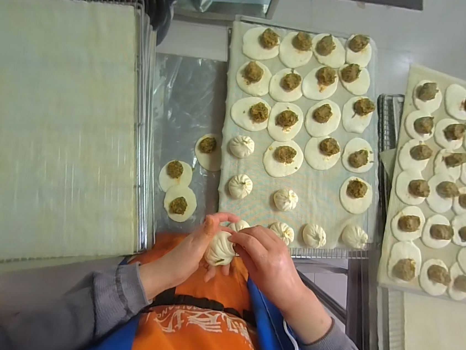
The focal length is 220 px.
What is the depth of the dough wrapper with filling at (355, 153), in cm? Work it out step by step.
Opposite edges: (357, 137), (357, 173)
True size ≈ 9.4 cm
Apparent size = 173 − 137 = 36 px
Distance from the camera = focal length × true size / apparent size = 220 × 9.4 / 36 = 57.4 cm
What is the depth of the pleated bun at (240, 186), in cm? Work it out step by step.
Opposite edges: (227, 186), (252, 186)
True size ≈ 6.0 cm
Apparent size = 252 − 227 = 25 px
Distance from the camera = focal length × true size / apparent size = 220 × 6.0 / 25 = 52.8 cm
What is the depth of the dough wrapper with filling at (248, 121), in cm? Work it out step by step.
Opposite edges: (230, 110), (270, 110)
True size ≈ 10.0 cm
Apparent size = 270 − 230 = 40 px
Distance from the camera = focal length × true size / apparent size = 220 × 10.0 / 40 = 55.0 cm
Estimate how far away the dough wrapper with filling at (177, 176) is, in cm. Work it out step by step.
Opposite edges: (158, 176), (192, 176)
True size ≈ 9.0 cm
Apparent size = 192 − 158 = 34 px
Distance from the camera = focal length × true size / apparent size = 220 × 9.0 / 34 = 58.2 cm
